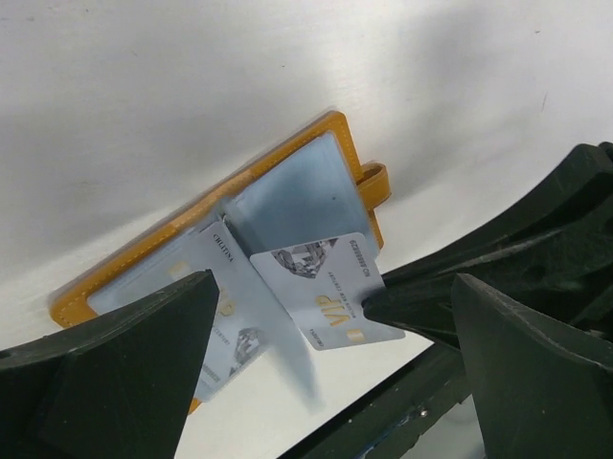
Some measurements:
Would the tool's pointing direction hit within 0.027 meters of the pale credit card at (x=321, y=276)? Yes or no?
No.
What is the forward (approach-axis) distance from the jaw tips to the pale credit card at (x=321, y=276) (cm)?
2.9
